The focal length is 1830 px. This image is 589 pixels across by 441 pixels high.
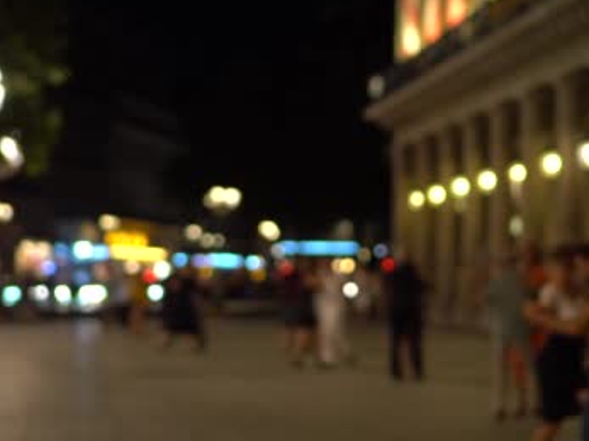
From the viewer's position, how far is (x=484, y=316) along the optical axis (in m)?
42.6

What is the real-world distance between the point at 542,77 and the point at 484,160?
1001cm

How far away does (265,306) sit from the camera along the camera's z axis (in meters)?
69.8

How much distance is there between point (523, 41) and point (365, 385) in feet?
54.9

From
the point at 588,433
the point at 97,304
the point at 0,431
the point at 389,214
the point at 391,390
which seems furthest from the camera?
the point at 389,214

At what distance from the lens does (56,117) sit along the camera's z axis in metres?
45.5

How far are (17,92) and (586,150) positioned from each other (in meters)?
15.4

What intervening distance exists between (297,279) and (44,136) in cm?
1631

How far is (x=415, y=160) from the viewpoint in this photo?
178ft

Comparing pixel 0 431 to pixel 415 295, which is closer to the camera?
pixel 0 431

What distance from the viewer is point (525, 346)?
1798cm

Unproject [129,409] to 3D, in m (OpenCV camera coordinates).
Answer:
(-1.77, 2.04, 19.72)

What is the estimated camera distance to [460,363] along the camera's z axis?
93.4ft

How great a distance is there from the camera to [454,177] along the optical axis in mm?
49025

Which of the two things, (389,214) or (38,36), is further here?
(389,214)

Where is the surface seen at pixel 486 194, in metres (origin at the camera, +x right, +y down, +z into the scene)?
(4.96, -0.68, 47.26)

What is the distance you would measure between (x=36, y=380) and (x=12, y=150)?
19549mm

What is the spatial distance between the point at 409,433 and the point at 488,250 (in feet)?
89.3

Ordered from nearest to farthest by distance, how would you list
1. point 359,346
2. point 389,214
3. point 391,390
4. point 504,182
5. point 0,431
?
point 0,431, point 391,390, point 359,346, point 504,182, point 389,214

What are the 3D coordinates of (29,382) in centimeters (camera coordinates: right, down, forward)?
(-352, 215, 2438)

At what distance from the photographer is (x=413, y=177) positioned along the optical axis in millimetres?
54757

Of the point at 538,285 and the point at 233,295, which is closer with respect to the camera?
the point at 538,285

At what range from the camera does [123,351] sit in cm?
3391
